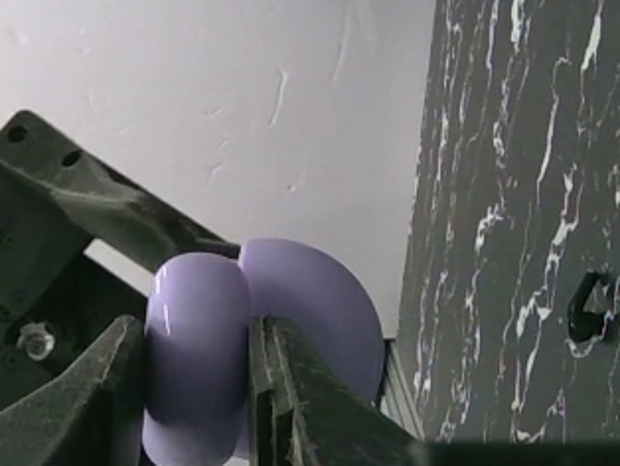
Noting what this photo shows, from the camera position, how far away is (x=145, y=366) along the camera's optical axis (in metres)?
0.134

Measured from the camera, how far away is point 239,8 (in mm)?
763

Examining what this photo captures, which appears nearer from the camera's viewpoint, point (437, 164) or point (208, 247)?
point (208, 247)

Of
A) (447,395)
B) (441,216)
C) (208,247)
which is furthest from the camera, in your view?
(441,216)

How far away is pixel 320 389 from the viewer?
10.3cm

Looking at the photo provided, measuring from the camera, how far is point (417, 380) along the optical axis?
0.722 metres

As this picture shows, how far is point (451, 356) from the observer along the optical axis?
609mm

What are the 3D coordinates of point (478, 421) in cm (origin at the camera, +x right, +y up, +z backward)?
(11.1, -12.6, -52.7)

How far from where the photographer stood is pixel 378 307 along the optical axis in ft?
2.832

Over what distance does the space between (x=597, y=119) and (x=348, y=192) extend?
0.457m

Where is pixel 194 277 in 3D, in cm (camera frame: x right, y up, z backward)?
(-2.2, -0.8, -14.4)

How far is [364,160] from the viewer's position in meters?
0.814

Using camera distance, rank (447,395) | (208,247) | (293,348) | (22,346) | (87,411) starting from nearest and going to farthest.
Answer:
(87,411)
(293,348)
(208,247)
(22,346)
(447,395)

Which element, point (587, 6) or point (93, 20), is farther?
point (93, 20)

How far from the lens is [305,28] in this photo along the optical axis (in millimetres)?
772

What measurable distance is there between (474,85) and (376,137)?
217mm

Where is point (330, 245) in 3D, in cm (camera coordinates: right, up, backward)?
(2.1, -1.4, -84.1)

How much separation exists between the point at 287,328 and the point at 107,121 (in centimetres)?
69.8

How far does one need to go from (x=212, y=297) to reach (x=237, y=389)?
1.8 cm

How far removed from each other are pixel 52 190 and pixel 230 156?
562mm

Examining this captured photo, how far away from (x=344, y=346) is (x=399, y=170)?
26.45 inches

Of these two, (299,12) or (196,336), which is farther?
(299,12)

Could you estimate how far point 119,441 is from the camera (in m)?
0.102
